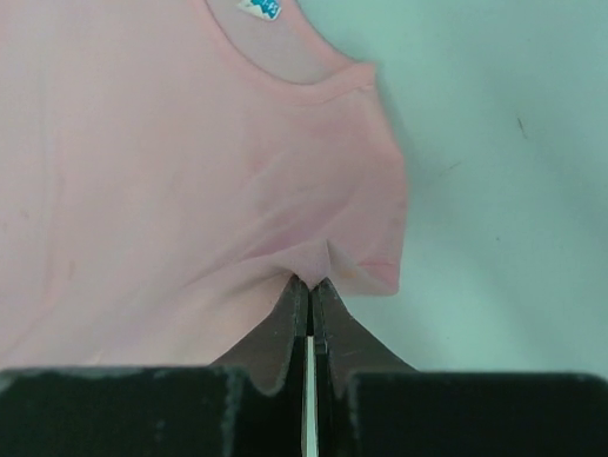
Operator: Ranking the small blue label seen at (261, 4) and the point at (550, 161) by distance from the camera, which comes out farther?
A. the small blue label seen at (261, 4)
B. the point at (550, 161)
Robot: A
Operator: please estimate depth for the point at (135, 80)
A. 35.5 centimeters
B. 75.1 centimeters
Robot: A
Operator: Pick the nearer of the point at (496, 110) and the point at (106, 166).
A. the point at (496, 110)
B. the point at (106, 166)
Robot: A
